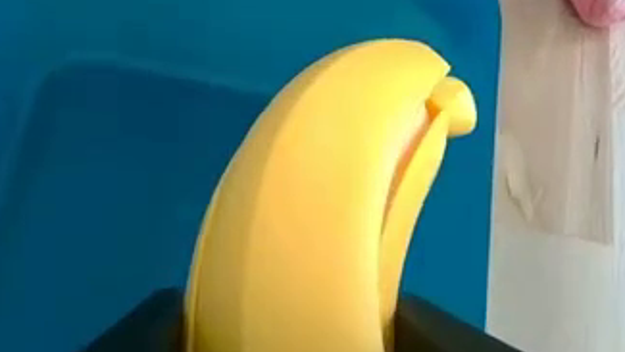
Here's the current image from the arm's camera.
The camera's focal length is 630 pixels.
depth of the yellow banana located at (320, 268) approx. 9.1 centimeters
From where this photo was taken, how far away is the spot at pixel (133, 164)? approx. 18.3 centimeters
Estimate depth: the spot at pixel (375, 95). approx. 10.5 centimeters
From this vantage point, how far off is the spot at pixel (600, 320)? approx. 19.4 centimeters
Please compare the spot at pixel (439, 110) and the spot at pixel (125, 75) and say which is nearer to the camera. the spot at pixel (439, 110)
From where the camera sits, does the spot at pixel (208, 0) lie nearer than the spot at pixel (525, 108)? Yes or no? yes
